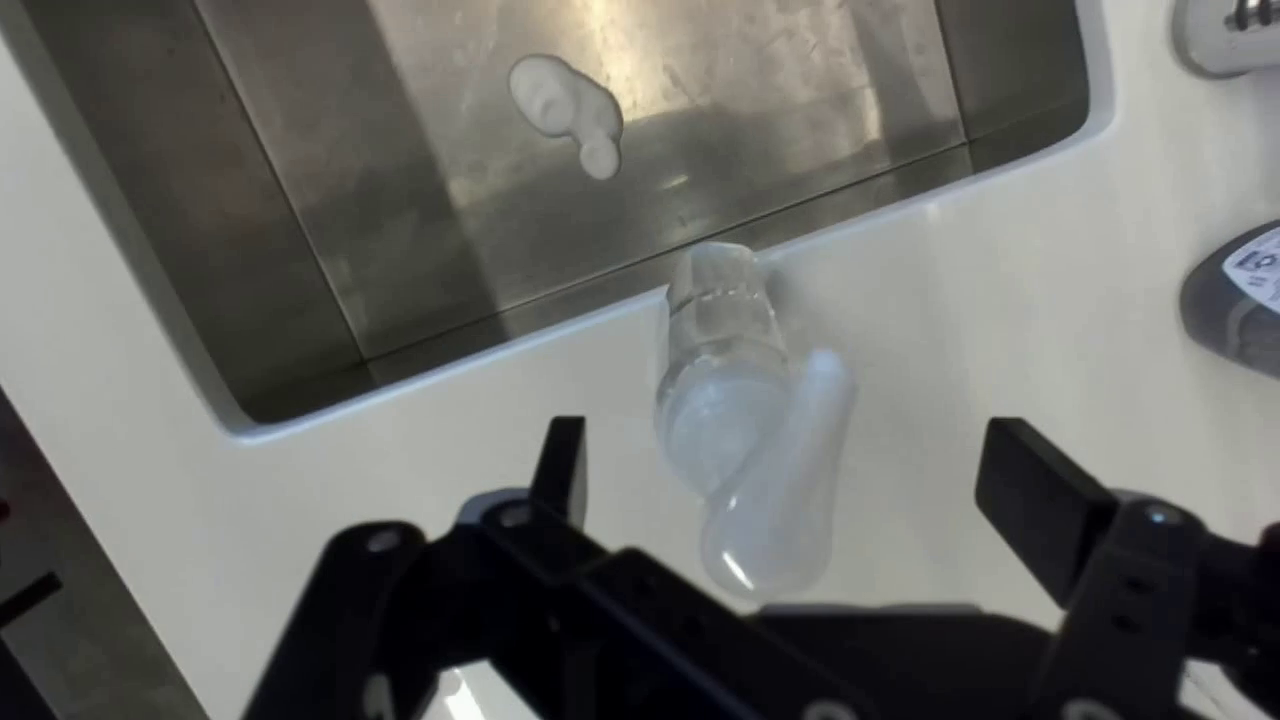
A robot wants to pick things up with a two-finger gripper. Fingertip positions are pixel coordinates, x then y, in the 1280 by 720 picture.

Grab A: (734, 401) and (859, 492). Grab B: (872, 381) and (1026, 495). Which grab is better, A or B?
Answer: A

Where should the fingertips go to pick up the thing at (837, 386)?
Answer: [[710, 397], [864, 514]]

